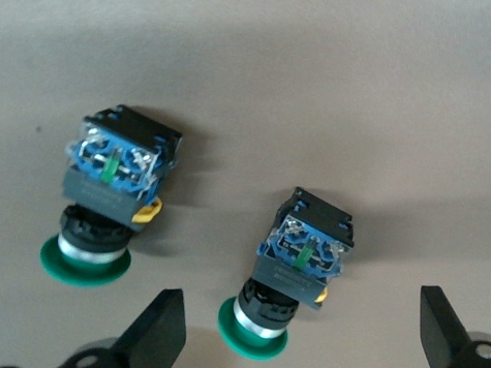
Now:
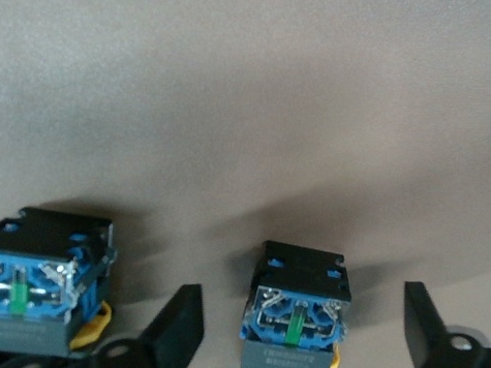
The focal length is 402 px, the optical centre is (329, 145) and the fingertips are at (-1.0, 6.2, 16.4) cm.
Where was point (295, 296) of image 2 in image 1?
[312, 231]
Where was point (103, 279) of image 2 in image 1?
[162, 179]
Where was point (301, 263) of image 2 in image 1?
[321, 210]
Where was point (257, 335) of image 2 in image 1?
[274, 253]
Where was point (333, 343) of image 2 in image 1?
[327, 278]
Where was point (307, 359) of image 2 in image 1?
[305, 283]
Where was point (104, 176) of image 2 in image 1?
[189, 99]
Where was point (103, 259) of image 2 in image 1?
[170, 163]
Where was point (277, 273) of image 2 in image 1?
[302, 211]
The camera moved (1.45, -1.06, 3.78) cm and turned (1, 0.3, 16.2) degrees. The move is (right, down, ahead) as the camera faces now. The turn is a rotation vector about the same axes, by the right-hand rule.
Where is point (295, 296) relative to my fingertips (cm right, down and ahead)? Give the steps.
Same point in image 1: (312, 231)
Lens distortion: small
Corrected for the turn = (312, 231) rotated by (-1, -0.3, -16.2) degrees = (336, 240)
Disparity in y = 240 - 296 = -56 px
Pixels from centre = 240 - 145 = 95 px
Depth = (focal length * move down - pixels from centre * move ahead) / disparity = (402 * (-1.06) - 95 * 3.78) / (-56) = (-426.12 - 359.1) / (-56) = -785.22 / (-56) = 14.0 cm
Right of the camera = (x - centre x) * depth / focal length = (295 - 329) * 14.0 / 402 = -1.2 cm
Down from the camera = (y - centre y) * depth / focal length = (296 - 145) * 14.0 / 402 = 5.3 cm
Offset = (right, down, depth) - fingertips = (-1.2, 5.3, 14.0) - (-1.0, 6.2, 16.4) = (-0.2, -0.9, -2.4) cm
Between the fingers? maybe
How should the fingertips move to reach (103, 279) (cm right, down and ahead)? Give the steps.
Same point in image 1: (162, 179)
Lens distortion: small
Corrected for the turn = (162, 179) rotated by (-1, -0.3, -16.2) degrees = (176, 232)
Disparity in x = 176 - 103 = 73 px
Pixels from centre = 176 - 329 = -153 px
Depth = (focal length * move right - pixels from centre * move ahead) / disparity = (402 * 1.45 - (-153) * 3.78) / 73 = (582.9 - (-578.34)) / 73 = 1161.24 / 73 = 15.9 cm
Right of the camera = (x - centre x) * depth / focal length = (103 - 329) * 15.9 / 402 = -8.9 cm
Down from the camera = (y - centre y) * depth / focal length = (279 - 145) * 15.9 / 402 = 5.3 cm
Offset = (right, down, depth) - fingertips = (-8.9, 5.3, 15.9) - (-1.0, 6.2, 16.4) = (-7.9, -0.9, -0.5) cm
Between the fingers? no
